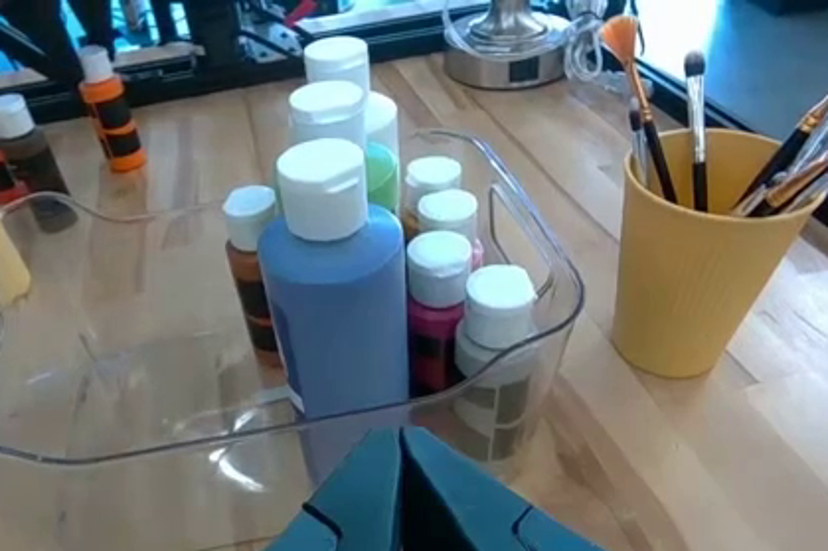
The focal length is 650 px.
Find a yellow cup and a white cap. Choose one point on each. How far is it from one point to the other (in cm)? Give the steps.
Yellow cup: at (700, 257), depth ≈ 27.7 cm
White cap: at (319, 164), depth ≈ 19.4 cm
Gap in the image plane ≈ 16.2 cm
Depth gap = 27.7 − 19.4 = 8.3 cm
Total distance = √(gap in the image plane² + depth gap²) = √(16.2² + 8.3²) = 18.2 cm
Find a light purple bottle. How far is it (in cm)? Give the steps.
Position in the image: (332, 247)
Edges: (266, 286), (405, 264)
Size in pixels = √((405 − 266)² + (286 − 264)²) = 141 px
Physical size ≈ 4.6 cm
Depth = focal length × physical size / size in pixels = 650 × 4.6 / 141 = 21.2 cm
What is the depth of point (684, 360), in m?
0.327
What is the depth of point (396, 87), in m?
0.642
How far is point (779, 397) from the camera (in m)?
0.322
